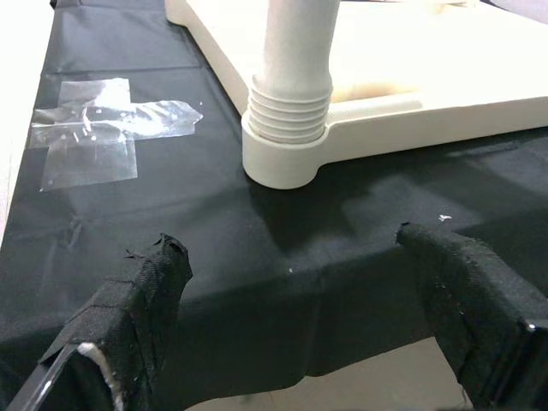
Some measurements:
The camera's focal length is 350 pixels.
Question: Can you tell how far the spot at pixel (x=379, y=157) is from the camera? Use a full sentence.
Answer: From the viewpoint of this photo, the spot at pixel (x=379, y=157) is 27.3 centimetres away.

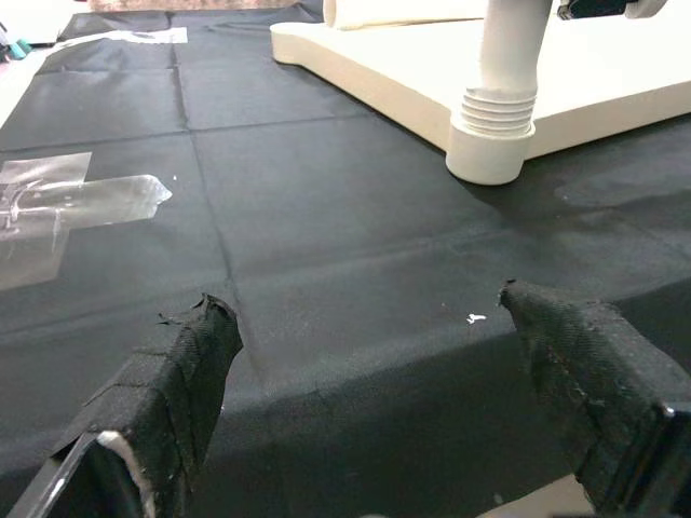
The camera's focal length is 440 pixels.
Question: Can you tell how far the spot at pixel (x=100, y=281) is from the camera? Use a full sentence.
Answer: From the viewpoint of this photo, the spot at pixel (x=100, y=281) is 23.4 centimetres away.

